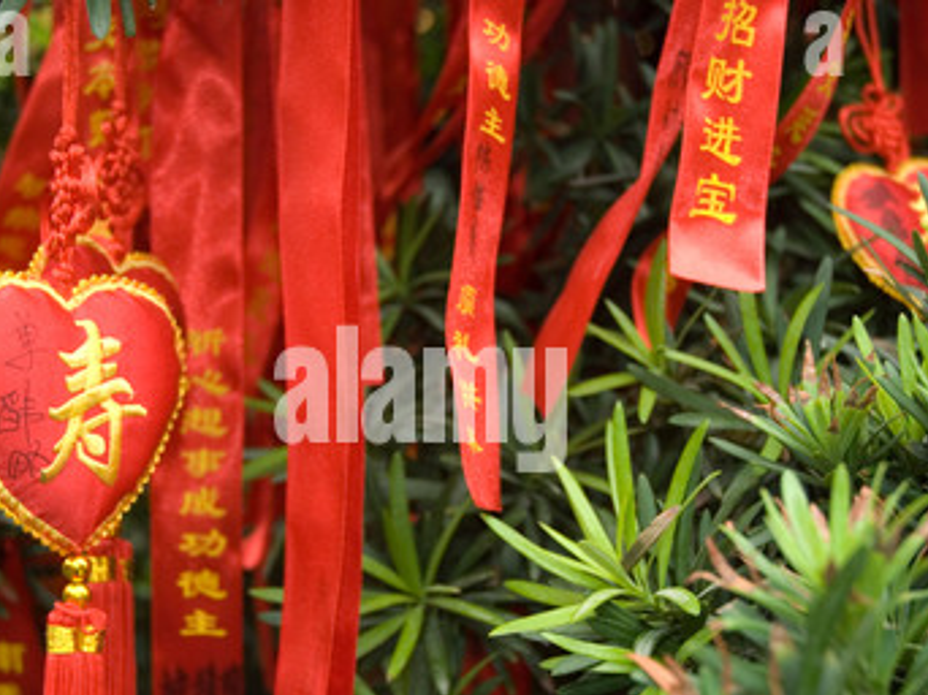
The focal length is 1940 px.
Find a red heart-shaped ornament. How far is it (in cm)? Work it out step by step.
Pixel: (58, 397)
Edges: (25, 275), (96, 541)
Span in pixels = √((96 − 25)² + (541 − 275)²) = 275 px
Physical span ≈ 9.0 cm
Depth = focal length × physical span ÷ span in pixels = 1940 × 9.0 ÷ 275 = 63.5 cm
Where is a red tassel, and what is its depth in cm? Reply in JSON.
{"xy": [118, 663], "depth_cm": 65.7}
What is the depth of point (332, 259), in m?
0.65
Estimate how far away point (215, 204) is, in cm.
70.3
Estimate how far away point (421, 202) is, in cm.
79.2
